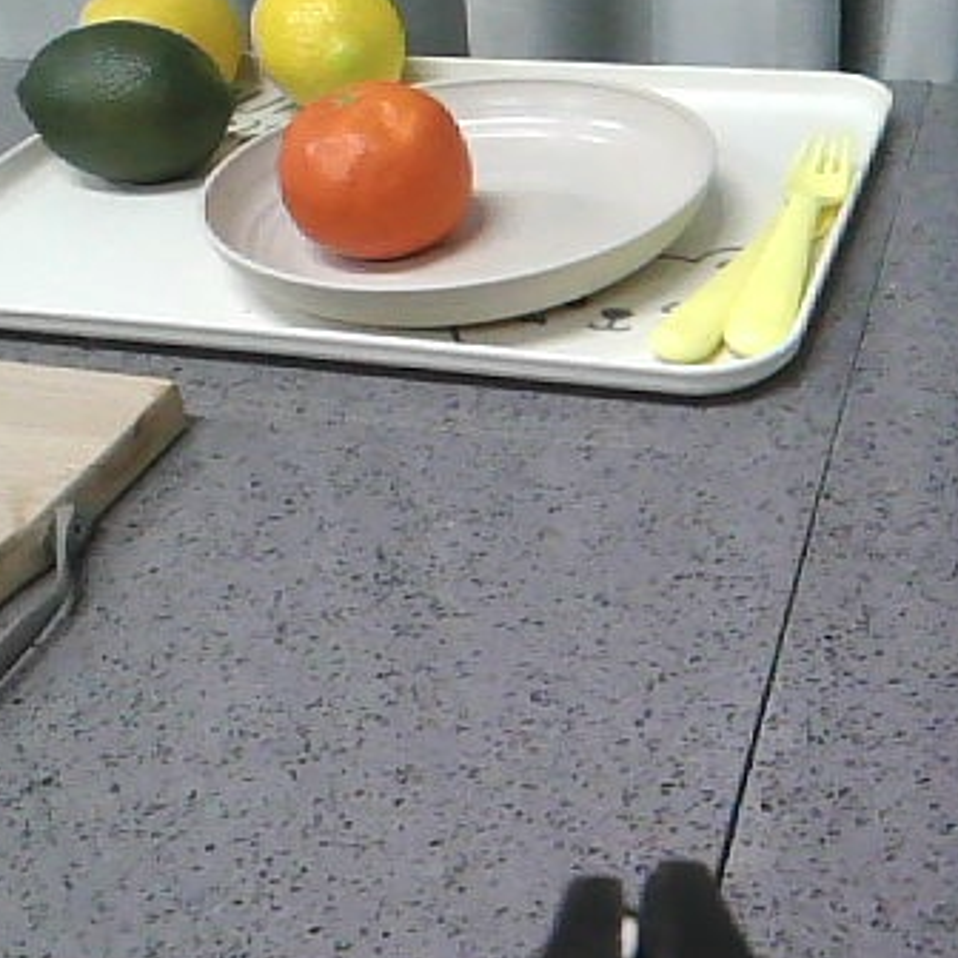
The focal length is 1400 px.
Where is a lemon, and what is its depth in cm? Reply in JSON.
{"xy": [326, 21], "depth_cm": 62.2}
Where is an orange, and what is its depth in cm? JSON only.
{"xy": [374, 169], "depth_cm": 50.2}
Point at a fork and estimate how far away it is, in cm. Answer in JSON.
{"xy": [762, 320], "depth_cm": 47.3}
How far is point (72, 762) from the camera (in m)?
0.347
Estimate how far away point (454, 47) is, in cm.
73.7
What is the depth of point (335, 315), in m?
0.495
